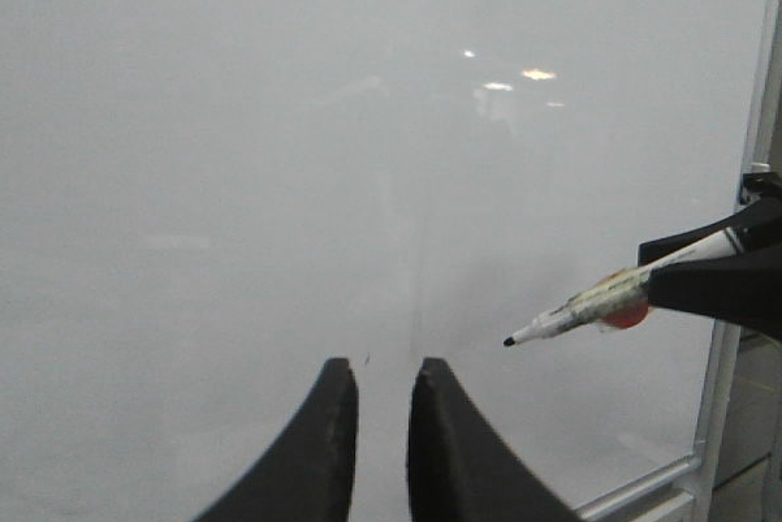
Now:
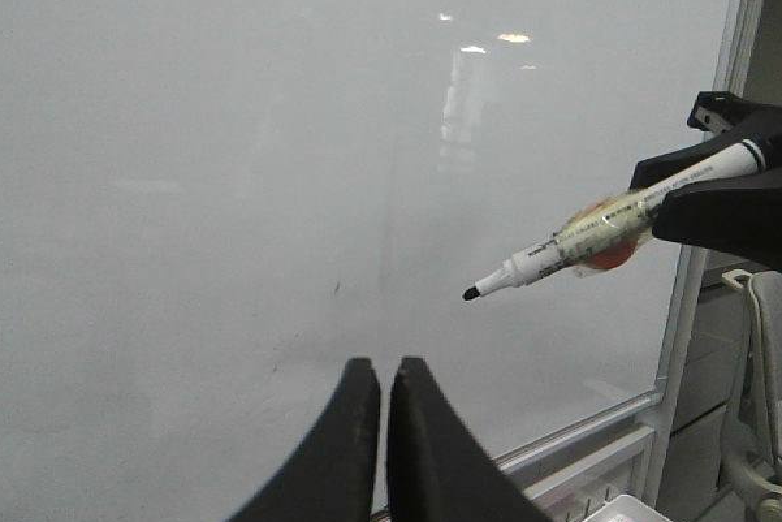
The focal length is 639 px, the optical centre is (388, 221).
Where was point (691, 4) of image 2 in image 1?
[723, 58]
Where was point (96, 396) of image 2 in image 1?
[122, 469]
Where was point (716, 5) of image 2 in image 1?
[748, 58]
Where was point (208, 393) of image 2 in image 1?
[234, 464]
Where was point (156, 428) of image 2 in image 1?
[181, 502]
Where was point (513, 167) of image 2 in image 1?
[544, 225]
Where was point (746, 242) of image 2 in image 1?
moved
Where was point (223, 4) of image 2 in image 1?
[257, 75]
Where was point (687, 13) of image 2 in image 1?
[719, 67]
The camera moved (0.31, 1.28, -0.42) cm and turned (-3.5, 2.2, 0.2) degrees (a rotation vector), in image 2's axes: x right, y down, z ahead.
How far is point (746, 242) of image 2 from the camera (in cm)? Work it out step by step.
In image 1: it moved, so can't triangulate
Estimated depth ≈ 26.3 cm
